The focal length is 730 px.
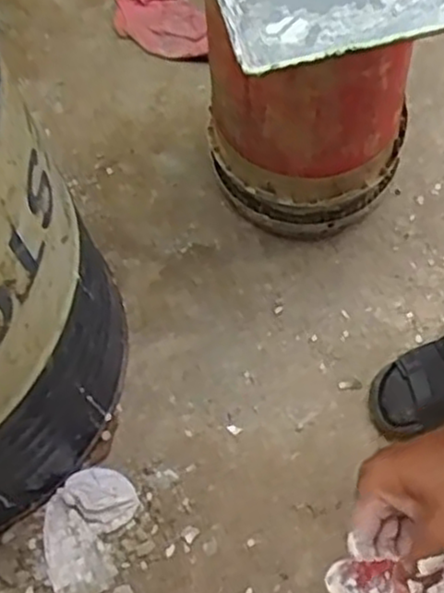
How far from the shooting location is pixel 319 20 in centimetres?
81.3

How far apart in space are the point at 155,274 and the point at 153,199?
0.15 m

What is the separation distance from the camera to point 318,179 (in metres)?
1.08

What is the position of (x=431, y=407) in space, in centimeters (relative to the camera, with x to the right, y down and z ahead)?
(30.7, 16.2, 105.2)

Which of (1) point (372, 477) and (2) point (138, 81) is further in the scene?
(2) point (138, 81)

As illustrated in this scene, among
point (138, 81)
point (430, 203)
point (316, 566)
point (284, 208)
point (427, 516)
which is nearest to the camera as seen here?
point (427, 516)

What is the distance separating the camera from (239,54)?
77.0cm

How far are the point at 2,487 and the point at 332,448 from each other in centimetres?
46.5

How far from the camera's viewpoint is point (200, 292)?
121.3cm

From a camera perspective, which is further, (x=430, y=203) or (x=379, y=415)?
(x=430, y=203)

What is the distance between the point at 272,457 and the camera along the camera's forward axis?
1.10 meters

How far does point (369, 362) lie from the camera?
1.15 m

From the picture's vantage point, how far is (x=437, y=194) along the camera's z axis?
1273 millimetres

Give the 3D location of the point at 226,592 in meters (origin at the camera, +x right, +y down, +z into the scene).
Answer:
(0.009, 0.409, 1.028)

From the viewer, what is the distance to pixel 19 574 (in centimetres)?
105.9

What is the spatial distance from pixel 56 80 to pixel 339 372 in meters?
0.78

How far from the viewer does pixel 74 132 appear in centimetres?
136.3

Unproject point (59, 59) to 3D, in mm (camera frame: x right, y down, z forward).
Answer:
(-316, -466, 1448)

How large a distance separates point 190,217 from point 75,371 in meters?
0.42

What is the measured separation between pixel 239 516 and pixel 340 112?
23.24 inches

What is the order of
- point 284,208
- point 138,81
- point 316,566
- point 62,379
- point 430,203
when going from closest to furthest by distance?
point 62,379 < point 316,566 < point 284,208 < point 430,203 < point 138,81

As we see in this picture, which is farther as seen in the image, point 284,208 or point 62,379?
point 284,208

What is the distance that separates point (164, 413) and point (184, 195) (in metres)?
0.39
